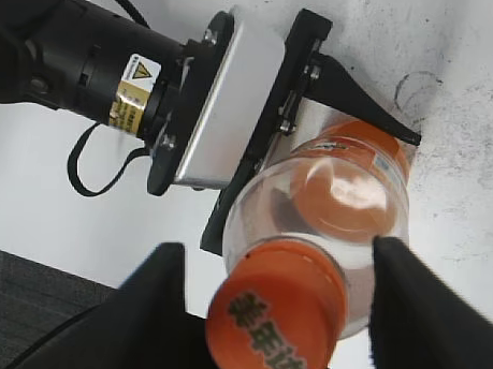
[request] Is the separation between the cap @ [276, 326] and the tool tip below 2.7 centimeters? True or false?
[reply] True
